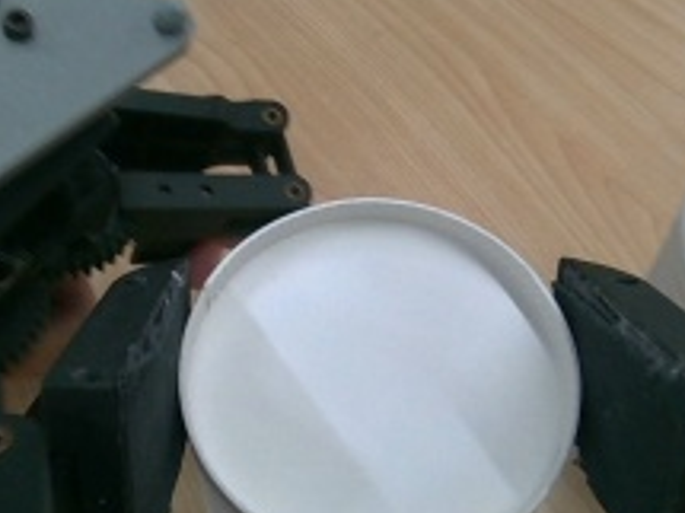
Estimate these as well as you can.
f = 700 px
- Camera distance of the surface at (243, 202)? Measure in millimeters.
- 174 mm
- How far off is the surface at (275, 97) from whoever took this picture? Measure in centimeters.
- 36.0 cm
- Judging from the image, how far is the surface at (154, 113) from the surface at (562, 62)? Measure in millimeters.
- 245 mm
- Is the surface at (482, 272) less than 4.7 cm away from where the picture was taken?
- nope
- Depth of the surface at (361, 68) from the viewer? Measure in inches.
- 14.5 in
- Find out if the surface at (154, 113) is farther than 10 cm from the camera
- yep
